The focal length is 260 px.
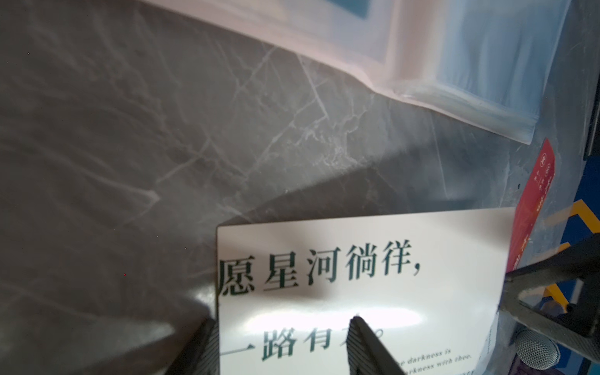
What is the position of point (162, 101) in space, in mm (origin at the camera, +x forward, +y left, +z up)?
(70, 39, 23)

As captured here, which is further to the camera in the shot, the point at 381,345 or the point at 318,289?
the point at 318,289

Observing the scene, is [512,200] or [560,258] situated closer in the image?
[560,258]

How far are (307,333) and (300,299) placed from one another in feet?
0.055

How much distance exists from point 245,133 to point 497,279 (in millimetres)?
148

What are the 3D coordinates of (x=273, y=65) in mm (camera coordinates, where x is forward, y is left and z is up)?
(86, 9, 38)

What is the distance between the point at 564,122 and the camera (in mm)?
328

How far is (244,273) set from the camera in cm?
9.7

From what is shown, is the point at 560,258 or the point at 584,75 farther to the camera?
the point at 584,75

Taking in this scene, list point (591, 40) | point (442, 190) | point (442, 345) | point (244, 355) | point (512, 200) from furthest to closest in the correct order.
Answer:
1. point (591, 40)
2. point (512, 200)
3. point (442, 190)
4. point (442, 345)
5. point (244, 355)

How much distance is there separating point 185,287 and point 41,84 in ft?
0.214

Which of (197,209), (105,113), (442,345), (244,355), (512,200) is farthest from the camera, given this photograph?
(512,200)

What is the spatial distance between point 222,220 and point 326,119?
0.181 ft

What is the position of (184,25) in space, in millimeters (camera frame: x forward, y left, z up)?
(68, 32, 41)

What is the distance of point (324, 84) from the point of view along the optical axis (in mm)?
101

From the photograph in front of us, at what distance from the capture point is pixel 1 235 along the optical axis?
56mm

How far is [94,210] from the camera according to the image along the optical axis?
2.59 inches

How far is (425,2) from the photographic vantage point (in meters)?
0.095

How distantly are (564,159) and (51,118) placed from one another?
518mm

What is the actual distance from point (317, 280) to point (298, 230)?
0.90 inches

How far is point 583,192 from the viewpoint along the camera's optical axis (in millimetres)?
532

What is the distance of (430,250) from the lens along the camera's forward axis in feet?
0.408

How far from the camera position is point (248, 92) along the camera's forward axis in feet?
0.275
